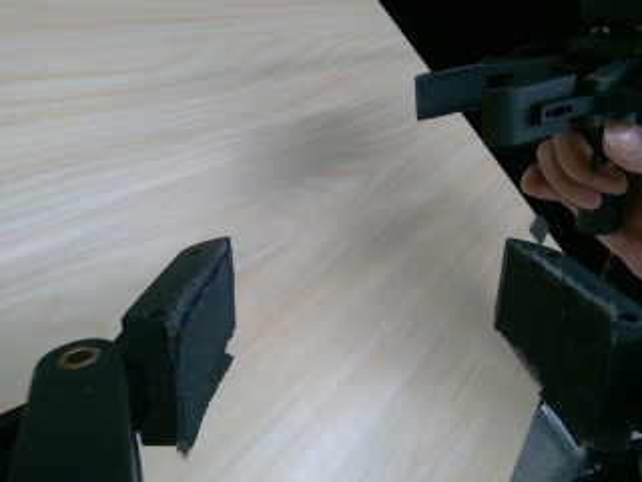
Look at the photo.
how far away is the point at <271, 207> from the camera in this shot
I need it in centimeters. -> The depth is 28.6 cm.
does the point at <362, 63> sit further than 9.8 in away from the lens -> yes
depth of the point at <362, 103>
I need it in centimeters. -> 39.9 cm, roughly.
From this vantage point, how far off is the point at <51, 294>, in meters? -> That's 0.193 m.
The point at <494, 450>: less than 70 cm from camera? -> yes
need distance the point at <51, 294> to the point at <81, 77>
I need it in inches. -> It comes to 5.1 in.
